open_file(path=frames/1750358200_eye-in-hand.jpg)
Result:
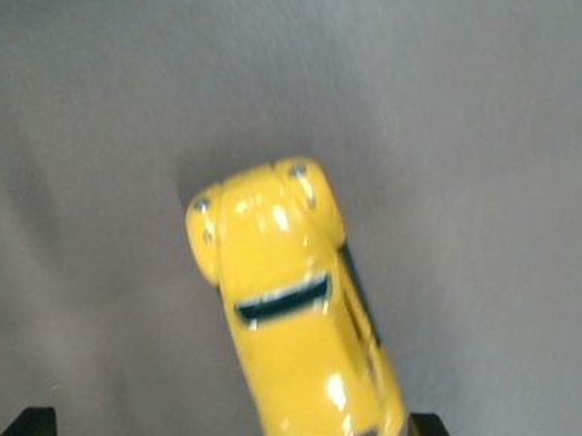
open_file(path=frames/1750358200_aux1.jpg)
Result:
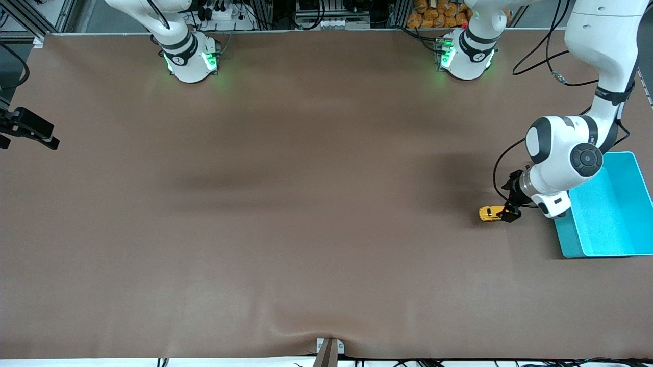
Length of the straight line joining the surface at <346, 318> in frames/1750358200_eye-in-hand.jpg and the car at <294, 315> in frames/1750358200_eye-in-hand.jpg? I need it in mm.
16 mm
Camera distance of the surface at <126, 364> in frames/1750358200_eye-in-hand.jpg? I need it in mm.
210 mm
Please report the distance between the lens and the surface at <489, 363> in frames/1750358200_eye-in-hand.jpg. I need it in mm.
209 mm
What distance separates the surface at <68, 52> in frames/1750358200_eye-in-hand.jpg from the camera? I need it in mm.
192 mm
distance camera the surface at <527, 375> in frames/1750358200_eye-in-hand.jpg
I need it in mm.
210 mm
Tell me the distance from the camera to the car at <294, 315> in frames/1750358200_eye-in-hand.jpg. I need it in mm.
175 mm
